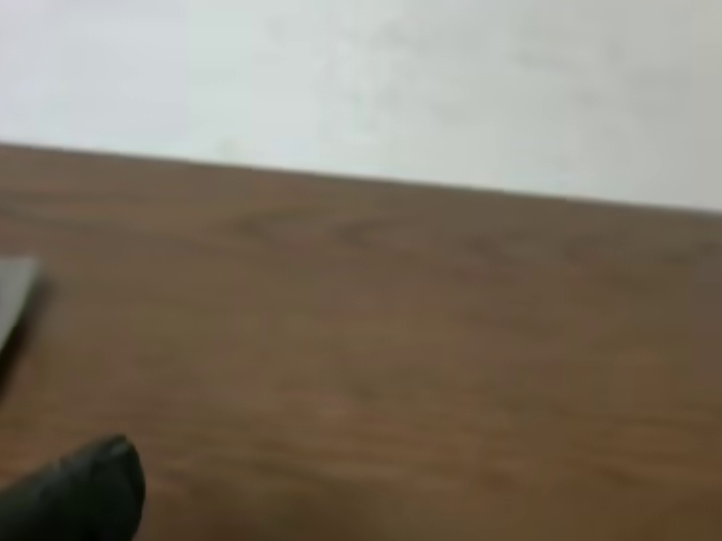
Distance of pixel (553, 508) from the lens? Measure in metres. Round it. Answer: 0.36 m
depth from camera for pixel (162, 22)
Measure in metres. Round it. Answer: 0.55 m
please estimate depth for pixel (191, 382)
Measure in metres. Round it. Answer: 0.41 m
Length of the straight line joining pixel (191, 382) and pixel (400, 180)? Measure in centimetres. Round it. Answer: 32 cm
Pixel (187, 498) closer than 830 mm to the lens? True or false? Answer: true
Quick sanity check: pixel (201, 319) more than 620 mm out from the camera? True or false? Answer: false
